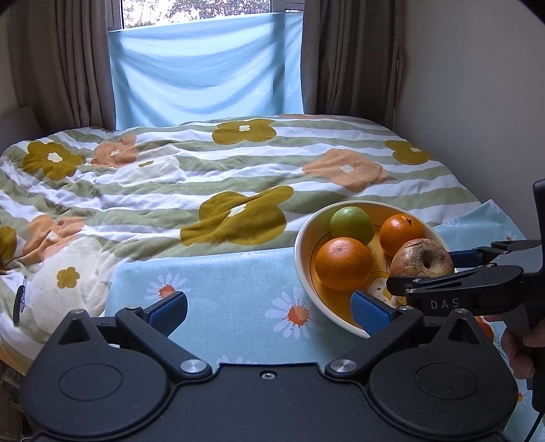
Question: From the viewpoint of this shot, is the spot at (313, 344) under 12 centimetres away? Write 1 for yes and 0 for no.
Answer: 0

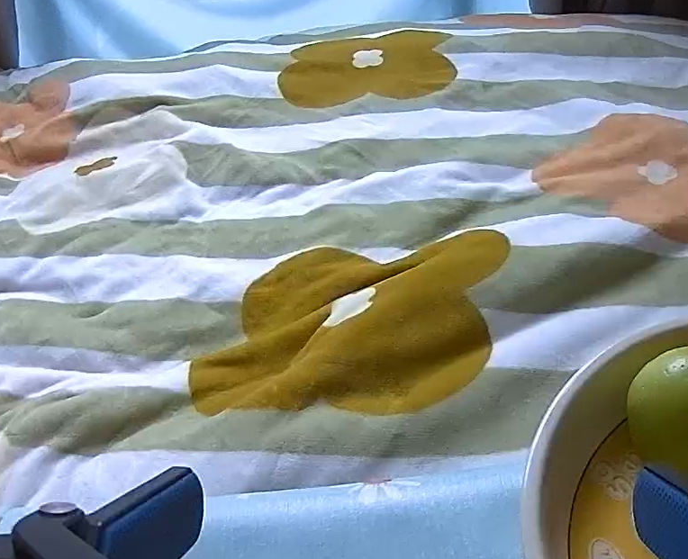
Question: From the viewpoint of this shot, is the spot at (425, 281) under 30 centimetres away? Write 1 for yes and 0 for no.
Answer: 0

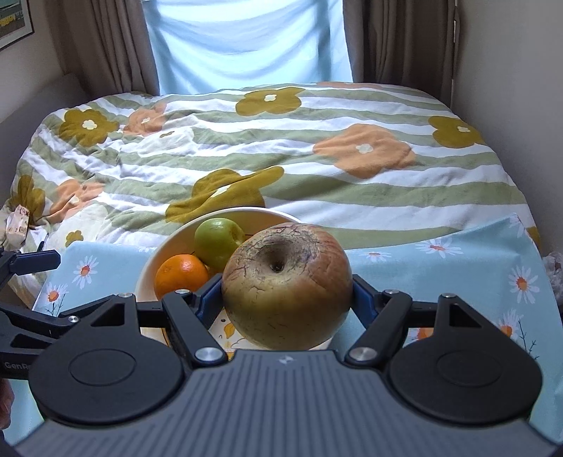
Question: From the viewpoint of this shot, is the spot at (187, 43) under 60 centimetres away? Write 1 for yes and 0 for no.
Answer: 0

